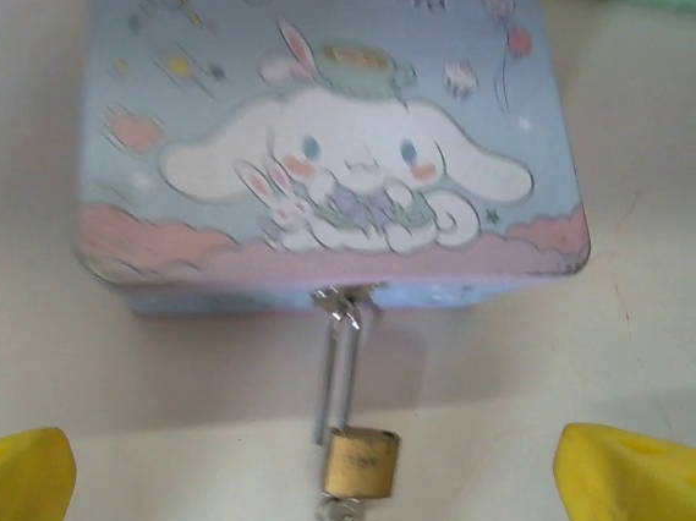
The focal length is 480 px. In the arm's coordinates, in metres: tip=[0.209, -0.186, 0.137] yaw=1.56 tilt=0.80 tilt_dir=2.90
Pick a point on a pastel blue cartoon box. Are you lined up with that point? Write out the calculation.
Pastel blue cartoon box: pixel (295, 137)
Where the gripper would land if it went straight down: (252, 435)
Offset right in the image: about 0.004 m
Offset up in the image: about 0.095 m
Image right, in the arm's axes = (cos(yaw), sin(yaw)) = (cos(1.56), sin(1.56)) = (0.011, 1.000)
Image up, in the arm's axes = (-sin(yaw), cos(yaw)) = (-1.000, 0.011)
Move = offset right * image right + offset up * image up = 0.004 * (0.011, 1.000) + 0.095 * (-1.000, 0.011) = (-0.095, 0.005) m
New position = tip + move = (0.209, -0.186) + (-0.095, 0.005) = (0.114, -0.181) m
Distance to move = sqrt((-0.095)^2 + 0.005^2) = 0.095 m
Lined up (within 0.02 m)? 0.095 >= 0.02, so no
